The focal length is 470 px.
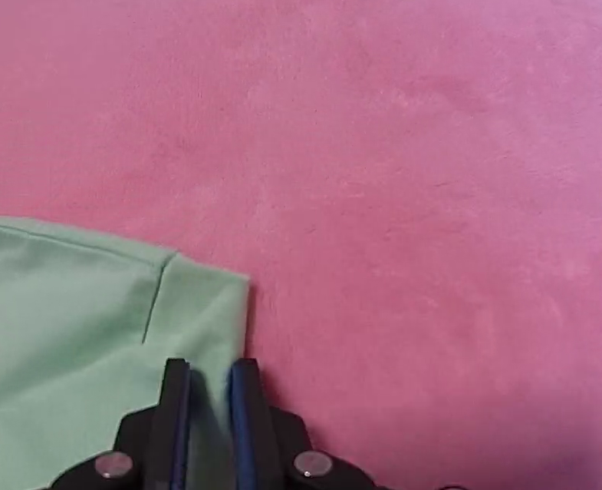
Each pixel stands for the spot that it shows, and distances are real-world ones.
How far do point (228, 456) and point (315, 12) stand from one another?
164 mm

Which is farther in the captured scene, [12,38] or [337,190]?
[12,38]

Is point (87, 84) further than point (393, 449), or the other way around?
point (87, 84)

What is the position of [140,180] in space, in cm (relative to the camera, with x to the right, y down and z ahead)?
(-5.7, -2.3, 16.0)

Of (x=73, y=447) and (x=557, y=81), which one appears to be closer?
(x=73, y=447)

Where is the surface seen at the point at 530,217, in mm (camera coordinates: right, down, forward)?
(67, -8, 125)

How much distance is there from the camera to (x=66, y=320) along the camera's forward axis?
0.133 m

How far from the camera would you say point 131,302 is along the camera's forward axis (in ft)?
0.426

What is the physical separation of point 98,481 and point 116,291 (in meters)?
0.073

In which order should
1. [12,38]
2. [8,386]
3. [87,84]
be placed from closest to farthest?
[8,386] < [87,84] < [12,38]

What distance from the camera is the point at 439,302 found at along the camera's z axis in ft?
0.398

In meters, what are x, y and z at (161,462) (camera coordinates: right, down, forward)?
(-0.024, 0.039, 0.076)

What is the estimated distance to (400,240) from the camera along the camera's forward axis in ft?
0.428

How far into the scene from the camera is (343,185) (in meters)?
0.141

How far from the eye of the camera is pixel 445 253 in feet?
0.414

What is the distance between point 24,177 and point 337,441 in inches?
6.49

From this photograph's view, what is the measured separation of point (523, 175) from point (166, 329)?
0.115 m

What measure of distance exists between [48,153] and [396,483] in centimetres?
18.1

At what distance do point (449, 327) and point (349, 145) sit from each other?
0.064 metres

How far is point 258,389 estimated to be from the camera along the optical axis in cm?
10.3

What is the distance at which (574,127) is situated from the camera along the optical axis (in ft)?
0.434

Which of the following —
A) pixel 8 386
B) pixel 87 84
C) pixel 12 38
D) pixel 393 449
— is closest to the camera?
pixel 393 449

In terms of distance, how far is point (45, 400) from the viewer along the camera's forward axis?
12.5 centimetres
